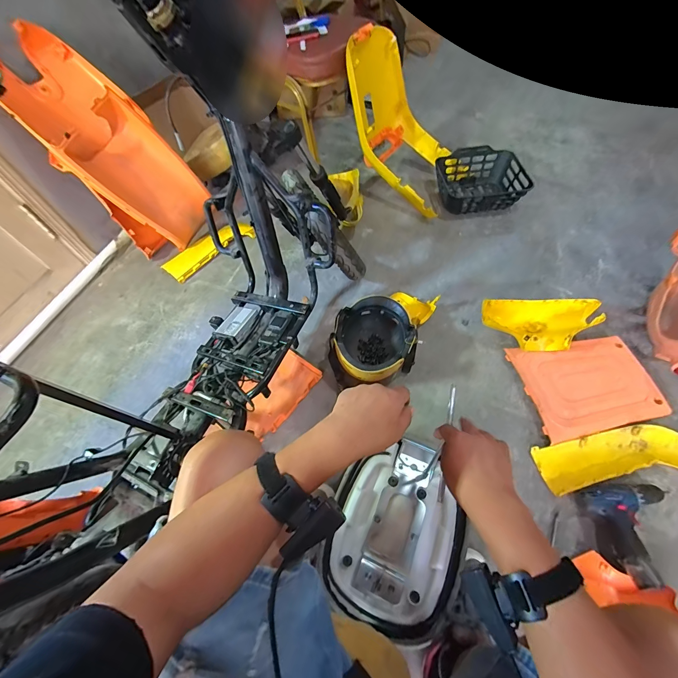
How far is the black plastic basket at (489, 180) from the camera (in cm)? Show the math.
Edges: (436, 181), (533, 182)
Physical span: about 38.9 cm
Span in pixels = sqrt((533 - 436)^2 + (182 - 181)^2) = 97 px
Focal length: about 310 px
Distance from the camera = focal length * physical span / span in pixels = 310 * 38.9 / 97 = 124.3 cm
